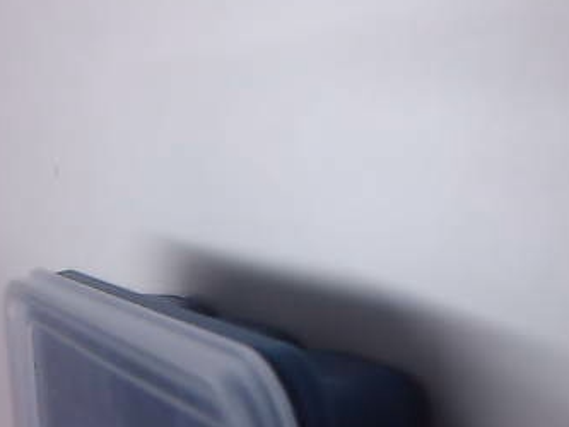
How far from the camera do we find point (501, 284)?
4.57 inches

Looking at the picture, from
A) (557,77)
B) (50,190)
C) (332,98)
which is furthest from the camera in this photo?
(50,190)

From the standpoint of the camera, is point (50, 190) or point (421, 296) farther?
point (50, 190)

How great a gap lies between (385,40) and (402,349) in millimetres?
55

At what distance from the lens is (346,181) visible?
0.483 feet

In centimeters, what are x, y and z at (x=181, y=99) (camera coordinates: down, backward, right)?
(-2.9, -20.2, -2.6)

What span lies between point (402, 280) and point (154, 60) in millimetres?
110

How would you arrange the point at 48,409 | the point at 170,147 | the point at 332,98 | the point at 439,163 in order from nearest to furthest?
the point at 439,163
the point at 332,98
the point at 48,409
the point at 170,147

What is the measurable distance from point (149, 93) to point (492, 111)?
126mm

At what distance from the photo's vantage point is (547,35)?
0.347 ft

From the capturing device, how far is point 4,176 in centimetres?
35.0

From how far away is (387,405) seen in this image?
120 mm

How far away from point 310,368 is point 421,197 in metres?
0.037

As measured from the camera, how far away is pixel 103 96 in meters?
0.248

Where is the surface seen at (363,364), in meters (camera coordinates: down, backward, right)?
(0.026, -0.134, 0.014)

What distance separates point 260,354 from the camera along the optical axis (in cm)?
11.0

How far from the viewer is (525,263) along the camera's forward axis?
11.2 cm

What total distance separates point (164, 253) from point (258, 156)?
2.27 inches

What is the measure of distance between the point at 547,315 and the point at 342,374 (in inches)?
1.34

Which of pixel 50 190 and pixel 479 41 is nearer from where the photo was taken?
pixel 479 41

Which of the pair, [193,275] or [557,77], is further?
[193,275]

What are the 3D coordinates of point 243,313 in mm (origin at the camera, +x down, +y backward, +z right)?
(23, -183, -9)

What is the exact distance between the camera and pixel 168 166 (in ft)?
0.695
